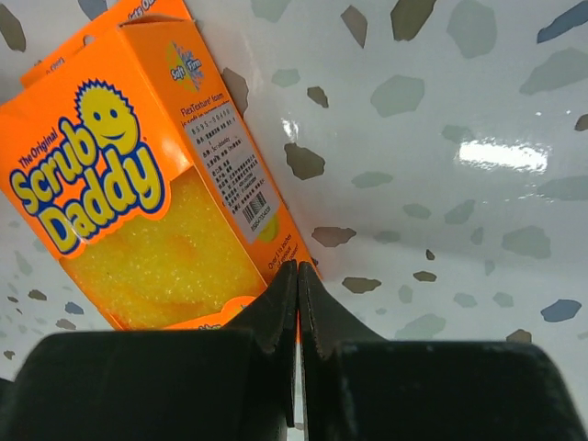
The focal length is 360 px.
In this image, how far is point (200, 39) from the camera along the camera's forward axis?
140 millimetres

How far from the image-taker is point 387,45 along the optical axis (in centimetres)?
12.8

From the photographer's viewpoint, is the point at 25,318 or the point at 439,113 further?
the point at 25,318

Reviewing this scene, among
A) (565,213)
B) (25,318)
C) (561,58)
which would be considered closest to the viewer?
(561,58)

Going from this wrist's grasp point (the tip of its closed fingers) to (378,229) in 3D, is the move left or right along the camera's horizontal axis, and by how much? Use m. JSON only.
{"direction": "right", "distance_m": 0.036}

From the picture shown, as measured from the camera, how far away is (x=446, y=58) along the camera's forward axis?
125mm

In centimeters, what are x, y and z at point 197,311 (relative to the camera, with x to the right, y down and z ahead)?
(-4.7, 3.9, 16.2)

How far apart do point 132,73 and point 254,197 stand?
0.204 ft

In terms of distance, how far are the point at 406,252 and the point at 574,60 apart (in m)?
0.093

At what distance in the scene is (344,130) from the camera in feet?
0.481

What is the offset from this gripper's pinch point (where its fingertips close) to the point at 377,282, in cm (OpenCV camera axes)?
(3.9, 1.0, 3.1)

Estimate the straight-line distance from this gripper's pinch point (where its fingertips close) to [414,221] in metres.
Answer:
0.056

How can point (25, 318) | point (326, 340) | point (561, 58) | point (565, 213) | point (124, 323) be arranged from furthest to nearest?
1. point (25, 318)
2. point (124, 323)
3. point (565, 213)
4. point (561, 58)
5. point (326, 340)

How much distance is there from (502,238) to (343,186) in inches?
2.78

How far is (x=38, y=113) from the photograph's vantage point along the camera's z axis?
5.20 inches

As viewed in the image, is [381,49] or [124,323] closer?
[381,49]

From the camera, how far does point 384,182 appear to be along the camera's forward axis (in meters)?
0.153

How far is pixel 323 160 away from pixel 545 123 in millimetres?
83

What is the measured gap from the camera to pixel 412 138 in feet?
0.464

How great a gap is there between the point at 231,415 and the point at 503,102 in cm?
13.7

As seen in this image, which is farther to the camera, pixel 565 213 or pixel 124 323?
pixel 124 323

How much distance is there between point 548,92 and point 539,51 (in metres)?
0.014

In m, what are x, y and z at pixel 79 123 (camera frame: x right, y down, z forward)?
(-0.080, -0.037, 0.129)

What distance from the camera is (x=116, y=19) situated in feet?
0.483

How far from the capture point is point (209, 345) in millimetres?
33

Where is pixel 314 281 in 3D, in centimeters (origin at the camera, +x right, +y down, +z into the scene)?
(0.4, 1.8, 11.6)

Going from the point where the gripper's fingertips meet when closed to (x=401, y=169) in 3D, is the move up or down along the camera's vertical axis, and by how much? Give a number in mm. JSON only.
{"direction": "up", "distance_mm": 41}
